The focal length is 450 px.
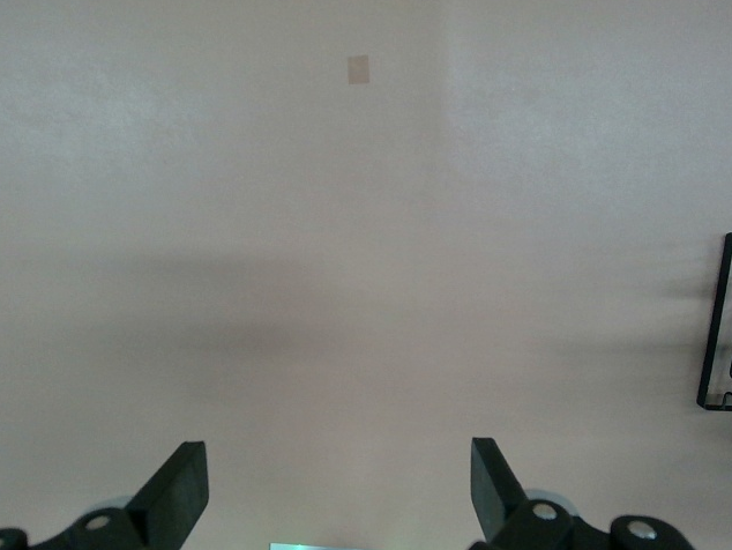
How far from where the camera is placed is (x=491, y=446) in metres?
0.137

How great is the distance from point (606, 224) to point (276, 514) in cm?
58.1

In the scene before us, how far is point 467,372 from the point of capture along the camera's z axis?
0.572 meters

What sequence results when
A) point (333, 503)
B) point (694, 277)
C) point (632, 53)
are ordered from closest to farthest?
point (632, 53)
point (694, 277)
point (333, 503)

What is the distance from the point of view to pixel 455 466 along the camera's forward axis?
1.965ft

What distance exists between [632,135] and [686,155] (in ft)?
0.224

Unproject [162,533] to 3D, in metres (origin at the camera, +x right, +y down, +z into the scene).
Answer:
(-0.054, 0.069, 0.118)

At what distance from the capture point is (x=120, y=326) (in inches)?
22.70

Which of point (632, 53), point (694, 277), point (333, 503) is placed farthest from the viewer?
point (333, 503)

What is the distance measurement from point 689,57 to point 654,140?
0.301 feet

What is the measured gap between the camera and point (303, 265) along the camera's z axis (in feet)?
1.811

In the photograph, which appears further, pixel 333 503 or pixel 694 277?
pixel 333 503

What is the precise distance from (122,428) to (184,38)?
0.502 meters

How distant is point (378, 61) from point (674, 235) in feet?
1.331

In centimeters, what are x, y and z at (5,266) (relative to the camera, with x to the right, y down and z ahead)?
(-45.7, -1.1, 56.6)

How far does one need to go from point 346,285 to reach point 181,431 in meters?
0.305

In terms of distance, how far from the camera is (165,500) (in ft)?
0.393

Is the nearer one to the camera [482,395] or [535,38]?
[535,38]

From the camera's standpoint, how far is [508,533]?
0.315ft

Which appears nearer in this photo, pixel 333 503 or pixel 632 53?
pixel 632 53

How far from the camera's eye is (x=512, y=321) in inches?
21.91

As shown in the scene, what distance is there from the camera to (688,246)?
1.742 ft

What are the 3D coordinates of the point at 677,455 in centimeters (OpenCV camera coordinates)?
(41.4, 24.0, 58.4)
